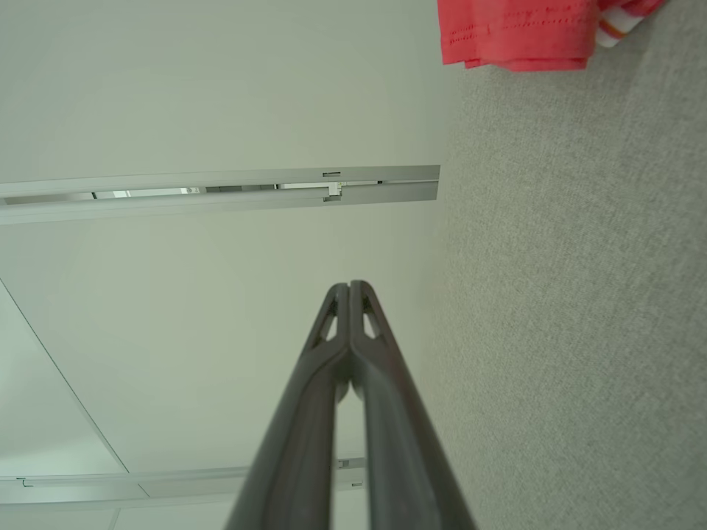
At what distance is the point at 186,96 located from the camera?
1.969ft

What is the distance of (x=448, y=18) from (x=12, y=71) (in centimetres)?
70.8

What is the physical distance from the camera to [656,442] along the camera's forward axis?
15.1 cm

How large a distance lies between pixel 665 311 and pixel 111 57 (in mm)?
742

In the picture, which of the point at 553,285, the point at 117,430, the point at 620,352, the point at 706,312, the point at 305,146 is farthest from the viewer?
the point at 117,430

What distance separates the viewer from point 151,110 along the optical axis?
60.4cm

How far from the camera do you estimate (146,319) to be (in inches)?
32.71

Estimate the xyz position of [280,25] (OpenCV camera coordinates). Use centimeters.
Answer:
(-11.6, -38.2, 56.6)

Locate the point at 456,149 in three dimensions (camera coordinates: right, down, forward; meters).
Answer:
(0.098, -0.110, 0.350)

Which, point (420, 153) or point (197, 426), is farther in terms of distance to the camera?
point (197, 426)

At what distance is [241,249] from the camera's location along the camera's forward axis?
0.762m

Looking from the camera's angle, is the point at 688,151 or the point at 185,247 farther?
the point at 185,247

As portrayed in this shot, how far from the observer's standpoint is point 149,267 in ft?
2.488

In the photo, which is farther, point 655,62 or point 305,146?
point 305,146

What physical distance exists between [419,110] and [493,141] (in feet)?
1.446

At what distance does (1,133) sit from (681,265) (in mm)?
897

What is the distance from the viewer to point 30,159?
620 millimetres

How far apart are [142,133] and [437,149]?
0.541 meters

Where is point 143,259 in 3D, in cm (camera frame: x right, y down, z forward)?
(-44.1, -1.2, 74.5)

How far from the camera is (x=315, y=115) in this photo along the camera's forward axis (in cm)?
64.8

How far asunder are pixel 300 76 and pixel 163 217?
0.375m

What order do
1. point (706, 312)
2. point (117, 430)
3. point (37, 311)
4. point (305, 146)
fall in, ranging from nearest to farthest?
point (706, 312), point (305, 146), point (37, 311), point (117, 430)

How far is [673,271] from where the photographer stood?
0.459ft
